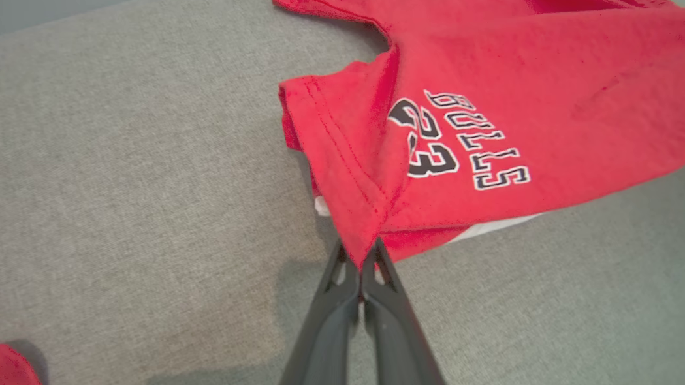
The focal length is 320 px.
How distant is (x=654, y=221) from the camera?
0.234 metres

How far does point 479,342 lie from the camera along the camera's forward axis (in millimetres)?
185

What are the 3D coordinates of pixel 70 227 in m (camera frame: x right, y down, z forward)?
(-0.146, 0.019, 0.178)

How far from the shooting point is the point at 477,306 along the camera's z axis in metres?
0.191

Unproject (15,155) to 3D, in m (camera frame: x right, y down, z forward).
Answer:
(-0.187, -0.021, 0.189)

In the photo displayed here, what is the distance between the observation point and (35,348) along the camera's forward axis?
15.9cm

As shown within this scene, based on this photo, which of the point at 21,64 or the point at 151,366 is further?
the point at 21,64

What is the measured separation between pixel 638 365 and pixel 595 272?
7.5 cm

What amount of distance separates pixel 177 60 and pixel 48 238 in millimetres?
131

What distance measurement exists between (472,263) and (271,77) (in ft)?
0.594

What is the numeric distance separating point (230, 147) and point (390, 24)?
141 millimetres

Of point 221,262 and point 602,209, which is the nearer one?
point 221,262

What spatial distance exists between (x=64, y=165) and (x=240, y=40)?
134 millimetres

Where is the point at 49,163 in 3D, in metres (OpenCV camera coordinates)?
(-0.167, -0.017, 0.189)

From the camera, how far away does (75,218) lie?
180 millimetres

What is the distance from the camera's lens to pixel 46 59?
21.5 cm

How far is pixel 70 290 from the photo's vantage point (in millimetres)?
168

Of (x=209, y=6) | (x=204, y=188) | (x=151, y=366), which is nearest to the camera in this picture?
(x=151, y=366)

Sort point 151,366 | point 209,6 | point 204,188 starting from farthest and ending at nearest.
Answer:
point 209,6, point 204,188, point 151,366

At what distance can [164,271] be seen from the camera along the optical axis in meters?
0.176

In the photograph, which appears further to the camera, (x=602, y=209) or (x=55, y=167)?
(x=602, y=209)

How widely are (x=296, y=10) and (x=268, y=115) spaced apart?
9.5 cm

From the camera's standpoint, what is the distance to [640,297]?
0.708 feet
